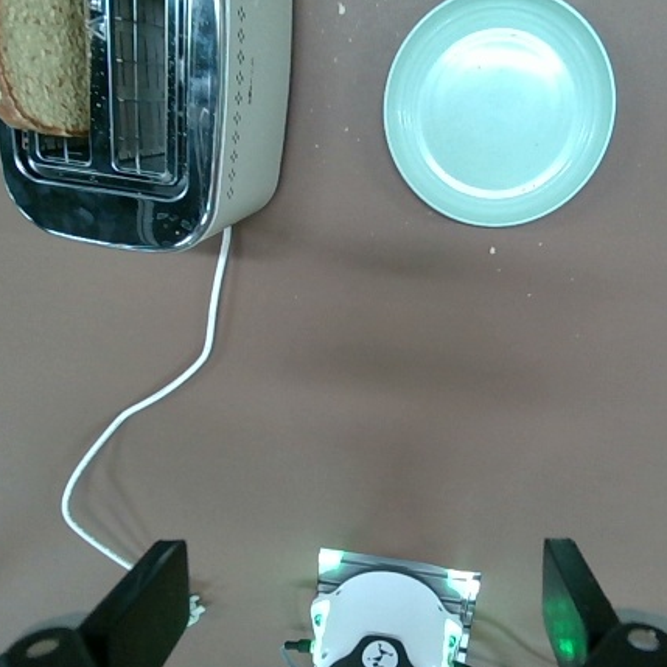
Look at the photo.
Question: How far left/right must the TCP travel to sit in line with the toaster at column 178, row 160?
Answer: 141 mm to the left

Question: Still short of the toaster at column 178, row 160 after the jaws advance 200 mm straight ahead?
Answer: yes

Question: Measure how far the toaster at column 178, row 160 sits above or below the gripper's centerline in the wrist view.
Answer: 149 mm up

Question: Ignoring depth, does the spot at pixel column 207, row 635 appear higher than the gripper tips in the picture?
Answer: no

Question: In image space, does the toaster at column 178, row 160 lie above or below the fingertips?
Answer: above

